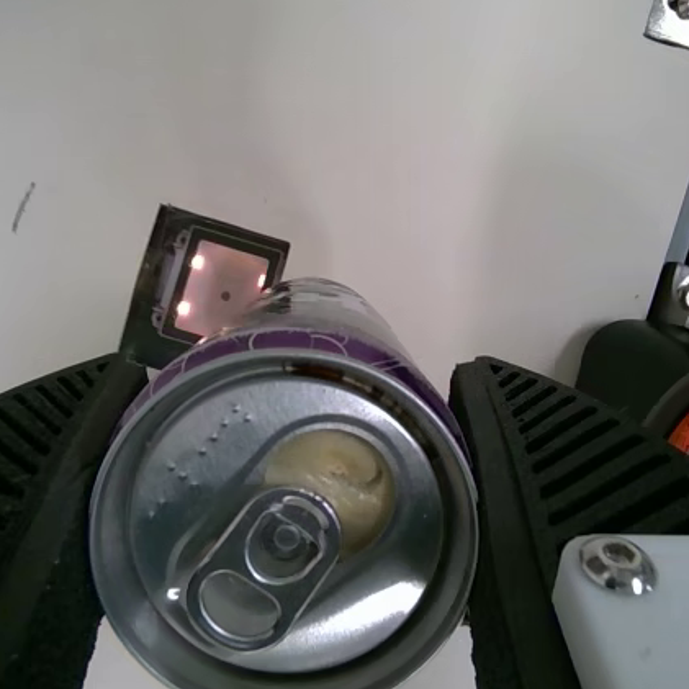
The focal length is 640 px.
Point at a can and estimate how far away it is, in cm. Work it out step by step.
Pixel: (285, 498)
Edges: (125, 642), (445, 403)
Size in the image = √((445 − 125)² + (642 − 403)²) = 399 px
True size ≈ 6.0 cm
Distance from the camera = focal length × true size / size in the image = 640 × 6.0 / 399 = 9.6 cm
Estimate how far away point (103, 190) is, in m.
0.274
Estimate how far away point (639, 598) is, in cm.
6.4
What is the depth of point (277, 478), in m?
0.096
